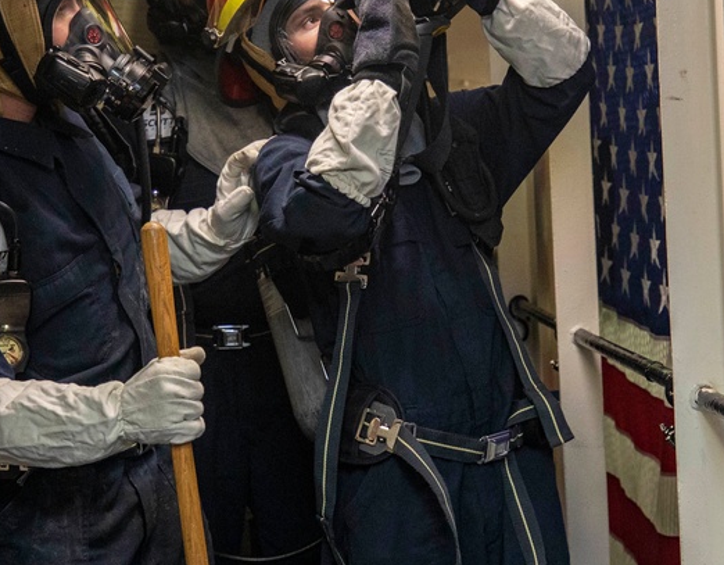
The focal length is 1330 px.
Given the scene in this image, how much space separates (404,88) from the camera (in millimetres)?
2515

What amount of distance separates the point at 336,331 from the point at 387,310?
0.12 meters

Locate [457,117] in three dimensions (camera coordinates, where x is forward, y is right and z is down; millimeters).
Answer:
(2836, 203, -353)

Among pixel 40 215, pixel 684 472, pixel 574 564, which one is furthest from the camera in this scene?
pixel 574 564

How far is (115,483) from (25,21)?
0.89 meters

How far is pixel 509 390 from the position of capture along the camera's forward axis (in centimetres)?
271

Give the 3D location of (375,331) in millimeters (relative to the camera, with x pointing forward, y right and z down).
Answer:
(2678, 27, 97)

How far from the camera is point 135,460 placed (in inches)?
101

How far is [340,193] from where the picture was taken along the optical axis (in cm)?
248

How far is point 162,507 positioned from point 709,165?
4.04 ft

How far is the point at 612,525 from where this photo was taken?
358 centimetres

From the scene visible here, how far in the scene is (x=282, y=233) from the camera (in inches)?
99.7

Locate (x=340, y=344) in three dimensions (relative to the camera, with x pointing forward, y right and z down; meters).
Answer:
(2.65, -0.04, 0.12)

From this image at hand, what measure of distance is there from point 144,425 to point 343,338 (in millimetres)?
461

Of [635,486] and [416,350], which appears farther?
[635,486]

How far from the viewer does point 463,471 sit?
2.64 metres

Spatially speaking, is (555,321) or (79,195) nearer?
(79,195)

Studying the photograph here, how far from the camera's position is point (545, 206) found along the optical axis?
150 inches

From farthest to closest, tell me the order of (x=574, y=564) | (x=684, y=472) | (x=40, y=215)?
(x=574, y=564) > (x=40, y=215) > (x=684, y=472)

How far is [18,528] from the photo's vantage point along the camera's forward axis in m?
2.45

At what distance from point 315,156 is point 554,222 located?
0.69 m

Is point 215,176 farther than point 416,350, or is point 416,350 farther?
point 215,176

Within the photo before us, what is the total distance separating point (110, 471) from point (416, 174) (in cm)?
84
